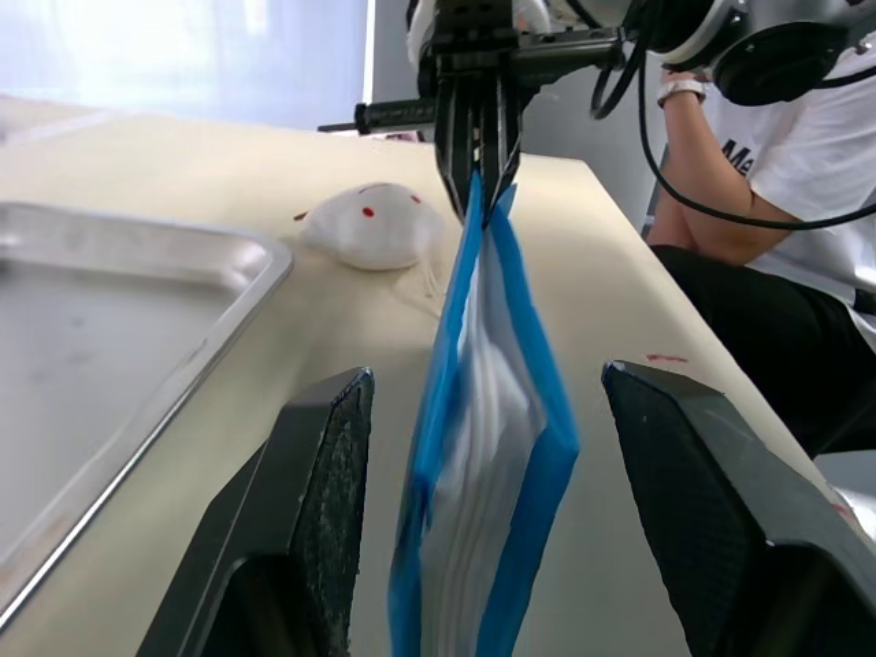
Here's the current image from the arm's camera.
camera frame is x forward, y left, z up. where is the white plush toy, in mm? (316, 36, 60)
